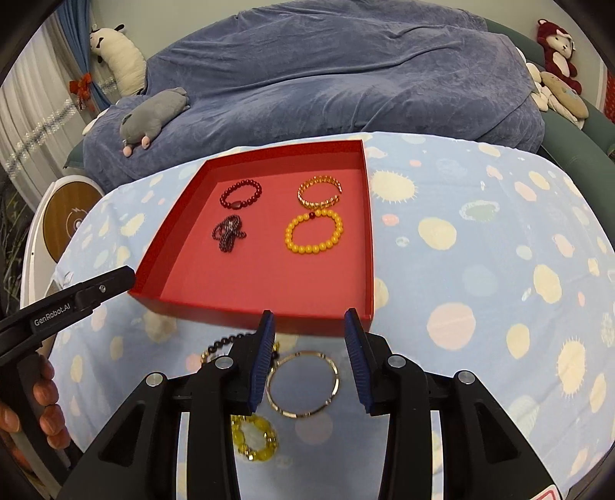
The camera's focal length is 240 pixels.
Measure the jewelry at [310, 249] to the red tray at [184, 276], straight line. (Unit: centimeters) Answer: 15.6 cm
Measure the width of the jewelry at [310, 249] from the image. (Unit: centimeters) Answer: 6.6 cm
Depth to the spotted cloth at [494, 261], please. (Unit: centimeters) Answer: 20.1 cm
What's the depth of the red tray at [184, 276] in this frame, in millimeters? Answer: 261 mm
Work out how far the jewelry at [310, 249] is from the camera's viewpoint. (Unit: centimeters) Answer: 24.7 cm
